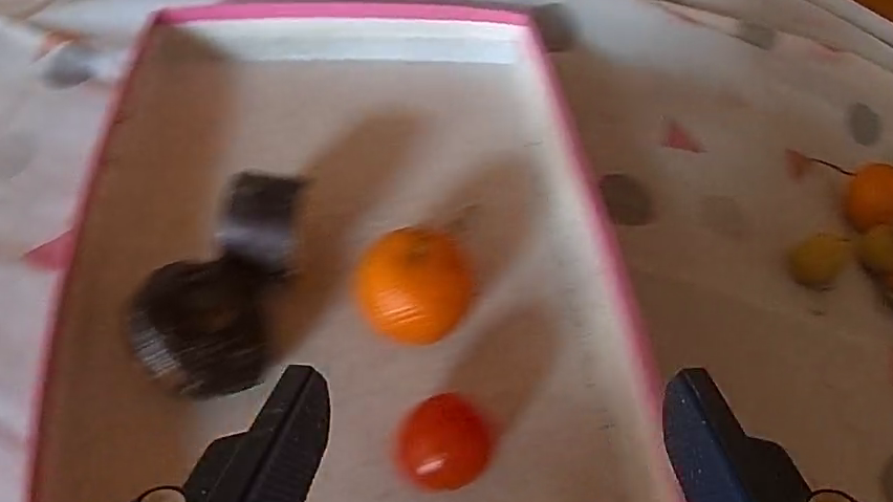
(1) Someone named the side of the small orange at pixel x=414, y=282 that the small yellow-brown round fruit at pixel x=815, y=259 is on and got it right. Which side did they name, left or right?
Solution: right
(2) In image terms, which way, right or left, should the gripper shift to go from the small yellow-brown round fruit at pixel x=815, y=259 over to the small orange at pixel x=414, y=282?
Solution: left
